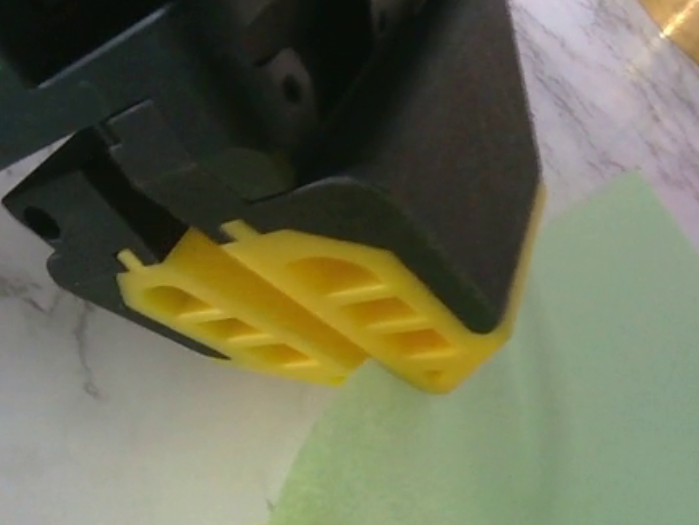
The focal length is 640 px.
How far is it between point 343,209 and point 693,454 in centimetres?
15.4

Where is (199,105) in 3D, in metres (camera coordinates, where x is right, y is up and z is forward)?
(-0.013, 0.014, 0.057)

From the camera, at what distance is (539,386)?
16.3 cm

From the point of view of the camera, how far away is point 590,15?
29.3 centimetres

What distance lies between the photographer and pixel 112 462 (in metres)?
0.12

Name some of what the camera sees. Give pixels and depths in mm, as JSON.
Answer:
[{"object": "paper", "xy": [583, 393], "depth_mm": 168}]

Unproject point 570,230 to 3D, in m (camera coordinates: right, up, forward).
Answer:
(0.070, 0.010, 0.206)

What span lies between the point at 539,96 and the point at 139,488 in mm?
197

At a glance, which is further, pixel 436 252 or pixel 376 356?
pixel 376 356

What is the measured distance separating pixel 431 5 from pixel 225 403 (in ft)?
0.29

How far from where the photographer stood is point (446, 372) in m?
0.10

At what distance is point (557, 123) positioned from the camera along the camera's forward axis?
23.8 centimetres

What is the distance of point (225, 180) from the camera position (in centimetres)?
6.4

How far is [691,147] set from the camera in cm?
26.2

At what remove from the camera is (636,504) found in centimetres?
15.6

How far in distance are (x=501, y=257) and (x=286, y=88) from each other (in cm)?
3.7

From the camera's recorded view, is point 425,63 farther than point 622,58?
No
